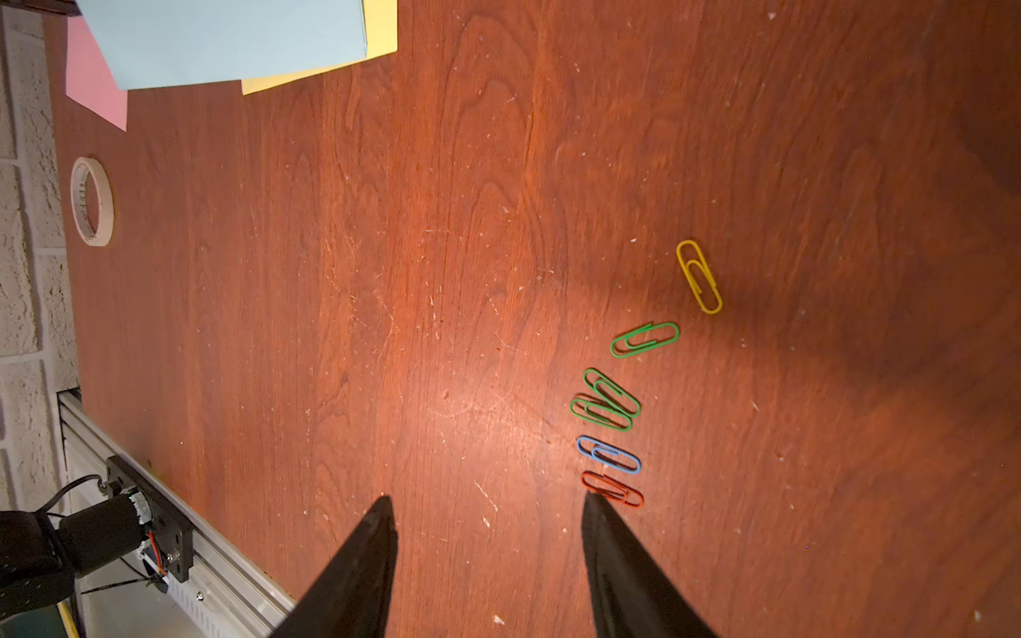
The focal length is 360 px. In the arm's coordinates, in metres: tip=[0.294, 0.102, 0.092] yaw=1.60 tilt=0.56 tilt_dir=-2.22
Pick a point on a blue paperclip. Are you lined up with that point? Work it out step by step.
Blue paperclip: at (604, 453)
Spot straight below the gripper: (573, 406)
Offset right in the image ≈ 0.014 m
Offset up in the image ≈ -0.018 m
Image right, in the arm's axes = (cos(yaw), sin(yaw)) = (cos(1.60), sin(1.60)) = (-0.029, 1.000)
Image up, in the arm's axes = (-sin(yaw), cos(yaw)) = (-1.000, -0.029)
Move = offset right × image right + offset up × image up = 0.014 × (-0.029, 1.000) + (-0.018) × (-1.000, -0.029) = (0.018, 0.015) m
Target = tip + move = (0.294, 0.102) + (0.018, 0.015) = (0.312, 0.117) m
Distance to move = √(0.018² + 0.015²) = 0.023 m
Lined up (within 0.02 m)? 0.023 ≥ 0.02, so no
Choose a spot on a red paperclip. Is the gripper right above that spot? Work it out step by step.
Red paperclip: at (622, 490)
Spot straight below the gripper: (573, 406)
Offset right in the image ≈ 0.024 m
Offset up in the image ≈ -0.033 m
Image right, in the arm's axes = (cos(yaw), sin(yaw)) = (cos(1.60), sin(1.60)) = (-0.029, 1.000)
Image up, in the arm's axes = (-sin(yaw), cos(yaw)) = (-1.000, -0.029)
Move = offset right × image right + offset up × image up = 0.024 × (-0.029, 1.000) + (-0.033) × (-1.000, -0.029) = (0.032, 0.025) m
Target = tip + move = (0.294, 0.102) + (0.032, 0.025) = (0.326, 0.127) m
Distance to move = √(0.032² + 0.025²) = 0.041 m
Lined up (within 0.02 m)? 0.041 ≥ 0.02, so no
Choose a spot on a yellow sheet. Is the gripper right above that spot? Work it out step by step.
Yellow sheet: at (381, 21)
Spot straight below the gripper: (573, 406)
Offset right in the image ≈ -0.112 m
Offset up in the image ≈ 0.184 m
Image right, in the arm's axes = (cos(yaw), sin(yaw)) = (cos(1.60), sin(1.60)) = (-0.029, 1.000)
Image up, in the arm's axes = (-sin(yaw), cos(yaw)) = (-1.000, -0.029)
Move = offset right × image right + offset up × image up = -0.112 × (-0.029, 1.000) + 0.184 × (-1.000, -0.029) = (-0.181, -0.117) m
Target = tip + move = (0.294, 0.102) + (-0.181, -0.117) = (0.113, -0.015) m
Distance to move = √((-0.181)² + (-0.117)²) = 0.216 m
Lined up (within 0.02 m)? 0.216 ≥ 0.02, so no
